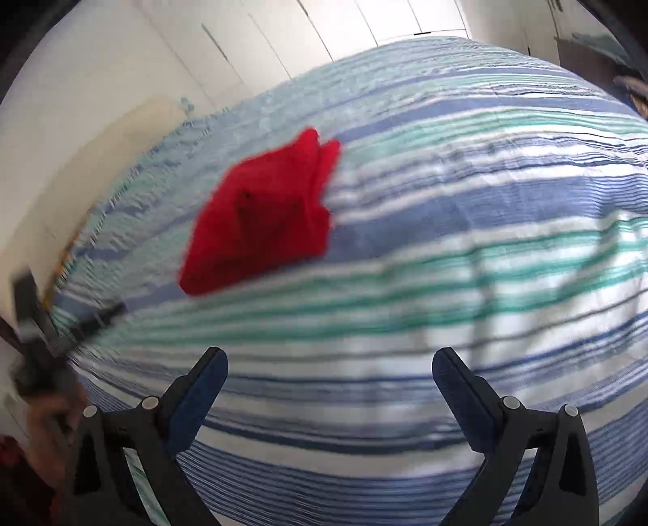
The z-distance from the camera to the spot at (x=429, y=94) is 0.275 m.
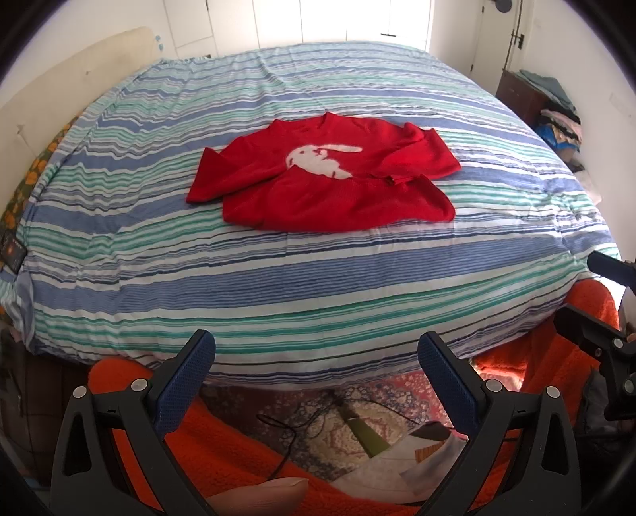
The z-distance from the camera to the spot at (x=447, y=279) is 0.291 m.
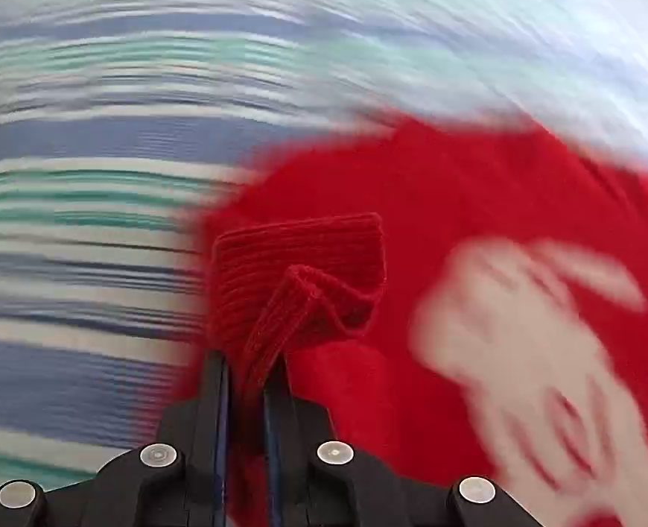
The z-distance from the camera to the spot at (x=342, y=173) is 0.296 m.
